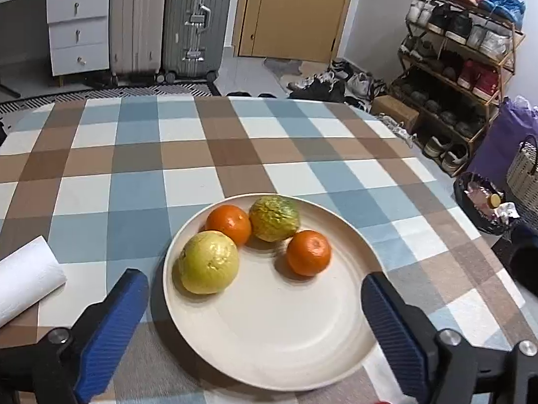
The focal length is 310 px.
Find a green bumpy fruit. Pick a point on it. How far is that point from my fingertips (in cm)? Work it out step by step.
Where the fingertips would meet: at (253, 269), depth: about 13.1 cm
Green bumpy fruit: at (275, 219), depth: about 32.5 cm
Ahead = object depth - fingertip depth = 32.5 - 13.1 = 19.4 cm
Right of the fingertips: about 2.3 cm
Down from the fingertips: about -0.4 cm
Straight-line distance = sqrt(ahead^2 + right^2 + down^2) = sqrt(19.4^2 + 2.3^2 + (-0.4)^2) = 19.5 cm
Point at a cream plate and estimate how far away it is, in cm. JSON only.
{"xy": [287, 350], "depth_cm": 26.0}
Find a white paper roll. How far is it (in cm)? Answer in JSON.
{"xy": [2, 292], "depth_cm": 20.0}
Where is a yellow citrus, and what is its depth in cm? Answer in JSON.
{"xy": [209, 262], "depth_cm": 26.3}
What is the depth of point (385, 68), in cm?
239.8
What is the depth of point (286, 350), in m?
0.260
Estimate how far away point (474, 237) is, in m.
0.434
